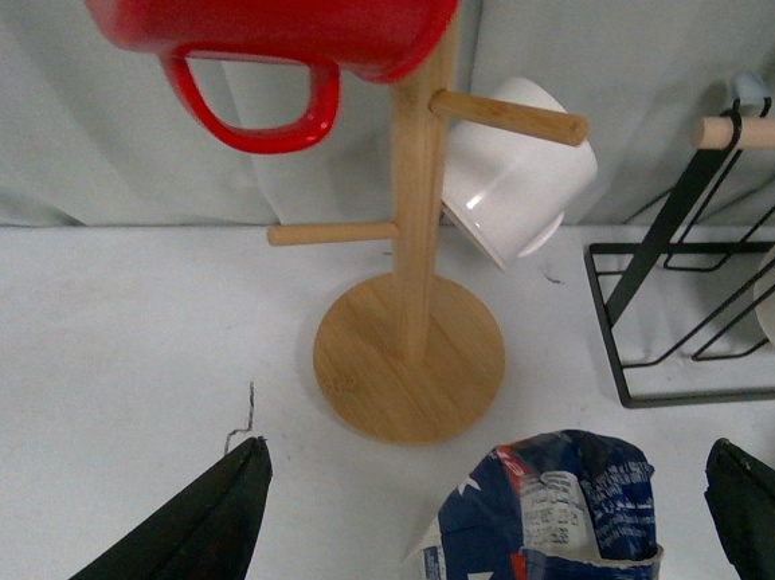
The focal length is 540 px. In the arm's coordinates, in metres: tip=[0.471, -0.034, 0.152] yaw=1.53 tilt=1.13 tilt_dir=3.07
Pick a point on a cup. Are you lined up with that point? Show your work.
Cup: at (378, 39)
Spot straight below the gripper: (426, 572)
Gap right in the picture ≈ -0.024 m
Gap up in the picture ≈ 0.087 m
Picture right, in the arm's axes = (cos(yaw), sin(yaw)) = (cos(1.53), sin(1.53)) = (0.041, 0.999)
Picture up, in the arm's axes = (-sin(yaw), cos(yaw)) = (-0.999, 0.041)
Move = gap right × picture right + gap up × picture up = -0.024 × (0.041, 0.999) + 0.087 × (-0.999, 0.041) = (-0.088, -0.020) m
New position = tip + move = (0.471, -0.034) + (-0.088, -0.020) = (0.383, -0.054) m
Length of the move = √((-0.088)² + (-0.020)²) = 0.090 m
Lined up (within 0.02 m)? 0.090 ≥ 0.02, so no
